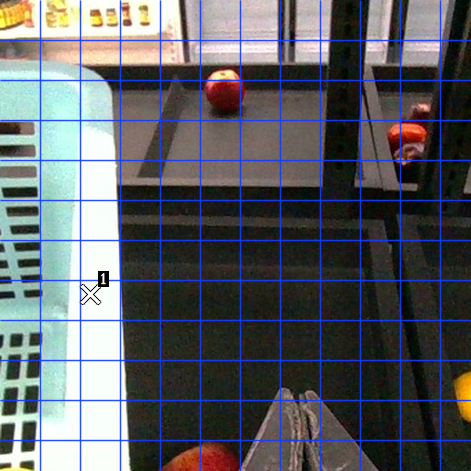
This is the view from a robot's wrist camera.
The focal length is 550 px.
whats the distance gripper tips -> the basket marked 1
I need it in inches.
approx 5.4 in
